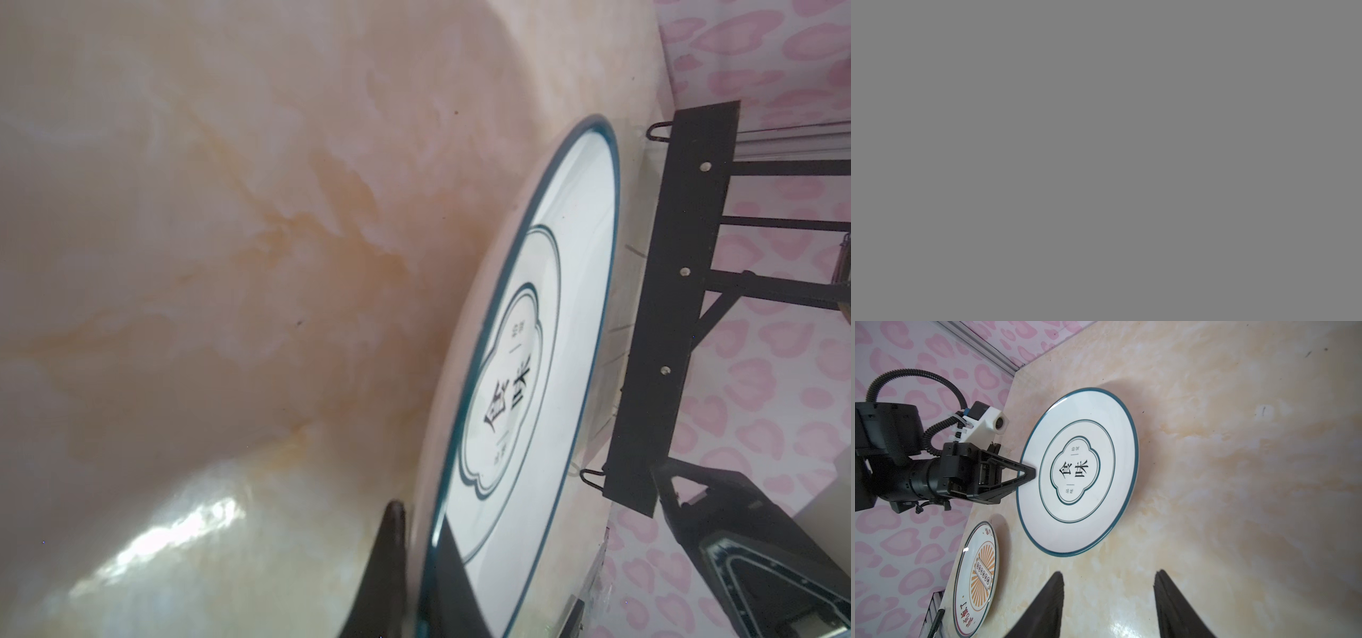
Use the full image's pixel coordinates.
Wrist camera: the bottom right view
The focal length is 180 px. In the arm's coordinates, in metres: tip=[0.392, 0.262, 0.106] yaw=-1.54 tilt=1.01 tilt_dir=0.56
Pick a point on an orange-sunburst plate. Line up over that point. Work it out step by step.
Orange-sunburst plate: at (979, 578)
Going straight down, the gripper lands at: (1168, 568)
Gap right in the image ≈ -0.413 m
Gap up in the image ≈ -0.038 m
Image right, in the arm's axes = (cos(yaw), sin(yaw)) = (cos(-1.54), sin(-1.54)) = (0.031, -1.000)
Image up, in the arm's axes = (-sin(yaw), cos(yaw)) = (1.000, 0.031)
Move = gap right · image right + gap up · image up = -0.413 · (0.031, -1.000) + (-0.038) · (1.000, 0.031) = (-0.051, 0.412) m
New position = tip + move = (0.392, 0.262) + (-0.051, 0.412) = (0.341, 0.674) m
Length of the move = √((-0.051)² + 0.412²) = 0.415 m
Lined up before moving (within 0.02 m)? 0.415 ≥ 0.02, so no
